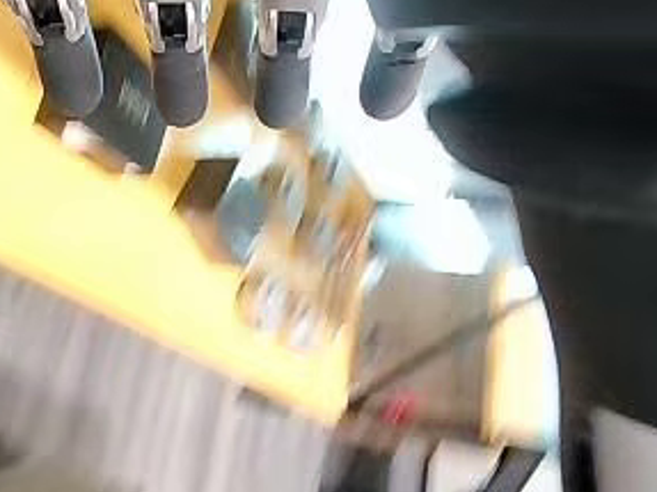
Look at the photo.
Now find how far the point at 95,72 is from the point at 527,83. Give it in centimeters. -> ~11.4 cm
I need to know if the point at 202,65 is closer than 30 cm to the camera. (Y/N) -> Y
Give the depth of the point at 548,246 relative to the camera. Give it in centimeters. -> Looks like 8.9 cm.
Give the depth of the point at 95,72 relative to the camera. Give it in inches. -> Roughly 6.0 in from the viewpoint.
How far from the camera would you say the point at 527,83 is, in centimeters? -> About 6.8 cm.
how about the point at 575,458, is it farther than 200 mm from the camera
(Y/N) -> N
